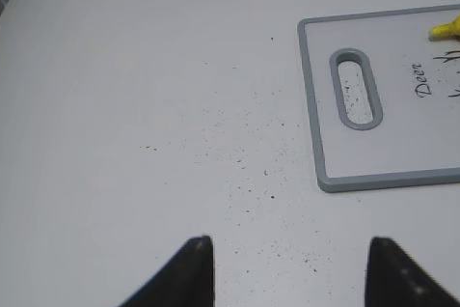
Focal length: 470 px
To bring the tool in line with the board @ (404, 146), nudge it right.
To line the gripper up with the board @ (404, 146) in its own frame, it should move 10.0 cm right and 6.7 cm down.
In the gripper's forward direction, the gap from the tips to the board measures 27.6 cm.
